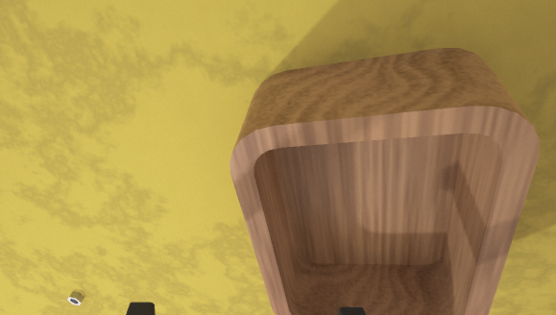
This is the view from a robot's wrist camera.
1. which one closer to camera, the nut at x=76, y=298 or the tray at x=385, y=198?
The tray.
2. which one closer to camera, the surface at x=341, y=255 or the surface at x=191, y=87?
The surface at x=191, y=87.
3. which one closer to camera, the surface at x=460, y=60 or the surface at x=447, y=158?
The surface at x=460, y=60.
